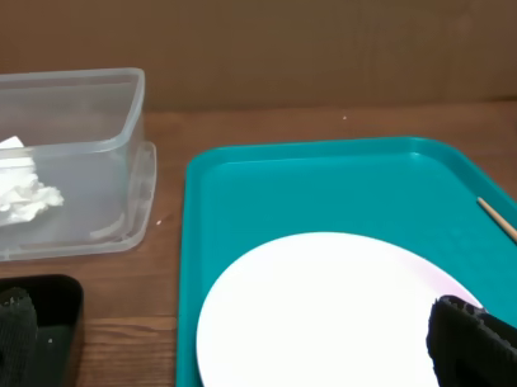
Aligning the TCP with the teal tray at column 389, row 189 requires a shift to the right.
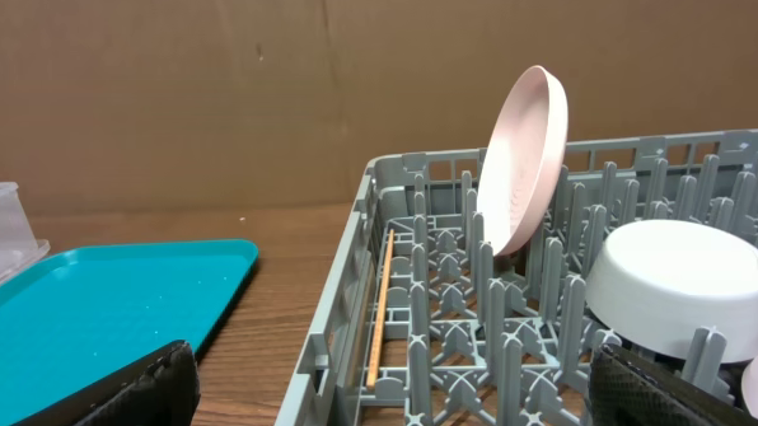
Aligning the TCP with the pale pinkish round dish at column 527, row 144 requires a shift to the right.
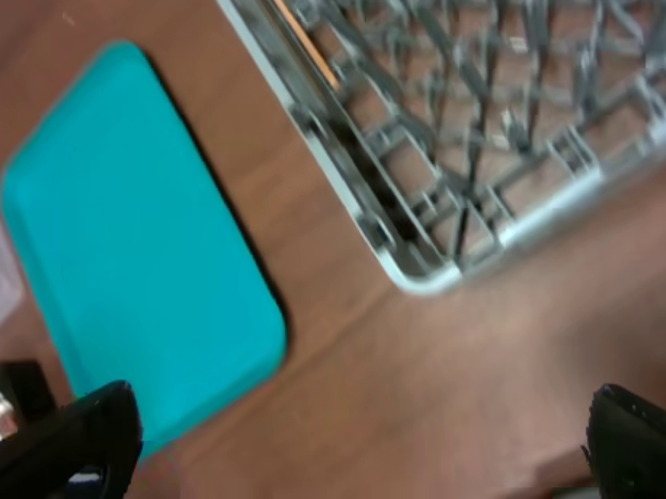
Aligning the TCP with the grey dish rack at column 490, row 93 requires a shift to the right.
